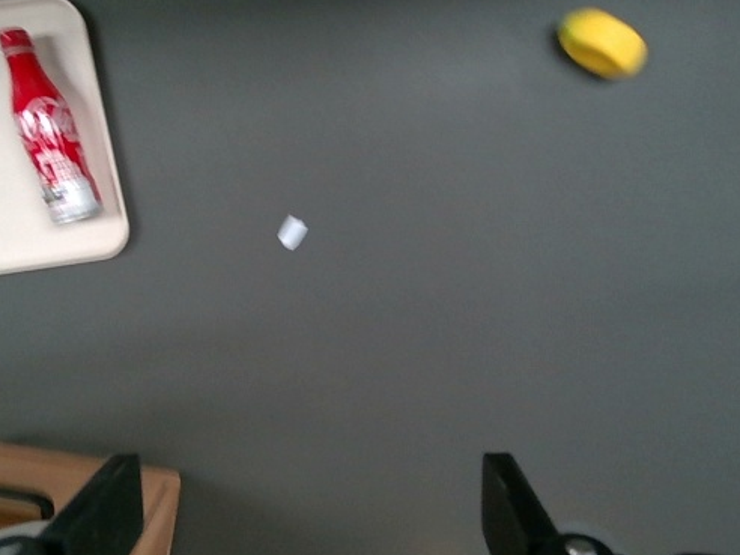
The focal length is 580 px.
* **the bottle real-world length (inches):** 7.6
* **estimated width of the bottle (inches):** 2.0
